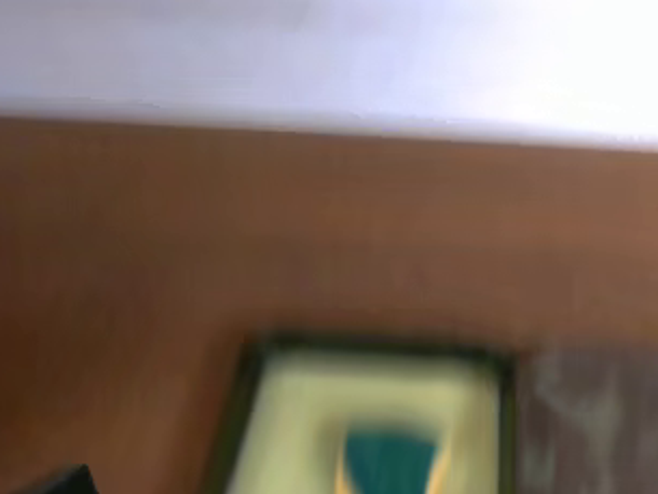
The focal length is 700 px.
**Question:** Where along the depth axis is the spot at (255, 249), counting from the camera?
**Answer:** 61.4 centimeters.

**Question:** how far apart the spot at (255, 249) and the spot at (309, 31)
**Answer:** 20.8 centimeters.

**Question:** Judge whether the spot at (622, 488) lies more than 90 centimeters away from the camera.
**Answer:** No.

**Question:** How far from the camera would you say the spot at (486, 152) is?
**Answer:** 67.2 centimeters.

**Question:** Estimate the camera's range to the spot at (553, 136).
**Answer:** 67.7 centimeters.

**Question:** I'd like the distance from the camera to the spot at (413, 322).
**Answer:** 54.3 centimeters.

